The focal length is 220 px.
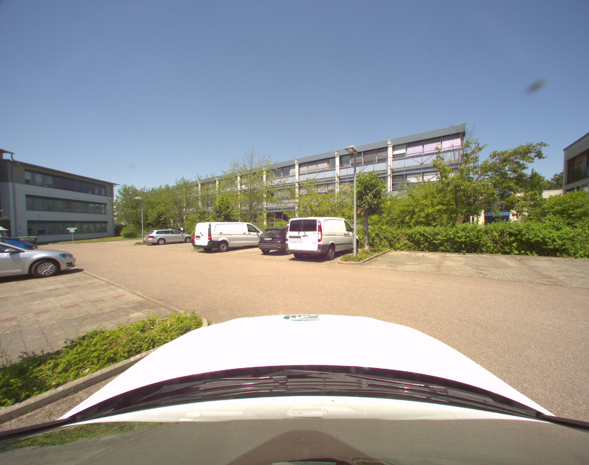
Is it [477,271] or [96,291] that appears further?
[477,271]

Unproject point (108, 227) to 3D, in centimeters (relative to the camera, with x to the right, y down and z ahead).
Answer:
(-3472, -74, 4025)

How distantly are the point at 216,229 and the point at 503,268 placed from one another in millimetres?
13325

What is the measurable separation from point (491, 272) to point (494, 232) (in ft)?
15.0

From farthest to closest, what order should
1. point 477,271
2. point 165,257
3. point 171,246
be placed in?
point 171,246, point 165,257, point 477,271

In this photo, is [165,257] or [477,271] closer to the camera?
[477,271]

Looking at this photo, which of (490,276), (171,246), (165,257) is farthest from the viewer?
(171,246)

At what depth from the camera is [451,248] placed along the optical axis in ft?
35.6

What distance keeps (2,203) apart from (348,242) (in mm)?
14449

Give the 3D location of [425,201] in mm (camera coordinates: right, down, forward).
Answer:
(7010, -1653, 12196)

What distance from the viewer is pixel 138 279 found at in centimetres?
700

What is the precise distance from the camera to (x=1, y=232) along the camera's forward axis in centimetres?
1301

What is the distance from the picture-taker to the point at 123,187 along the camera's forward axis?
33.7 meters

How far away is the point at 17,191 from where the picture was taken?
2658 cm

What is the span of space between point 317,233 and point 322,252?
2.79 ft

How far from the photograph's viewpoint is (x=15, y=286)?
6455 millimetres

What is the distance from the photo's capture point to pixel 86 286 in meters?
6.33

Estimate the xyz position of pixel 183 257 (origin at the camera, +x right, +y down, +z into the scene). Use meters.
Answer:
(-6.25, 1.40, 11.92)

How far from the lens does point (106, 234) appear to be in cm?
3968

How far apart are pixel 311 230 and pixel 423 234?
6.66 metres

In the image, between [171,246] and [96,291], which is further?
[171,246]

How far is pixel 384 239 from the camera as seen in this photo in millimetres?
13021

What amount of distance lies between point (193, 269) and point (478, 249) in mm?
12634
